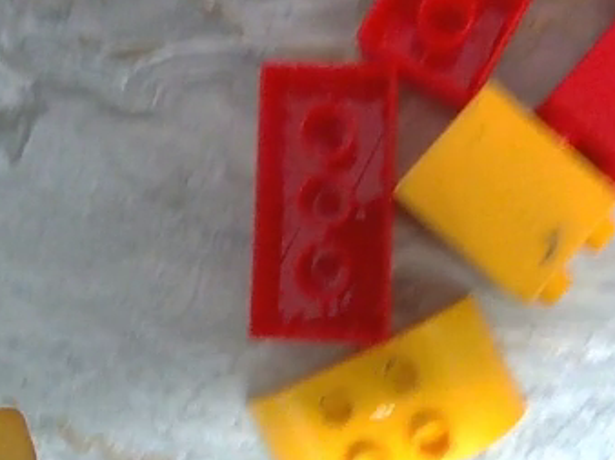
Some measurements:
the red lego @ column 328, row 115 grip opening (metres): 0.031
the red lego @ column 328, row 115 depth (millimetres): 167
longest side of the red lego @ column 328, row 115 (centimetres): 6.3
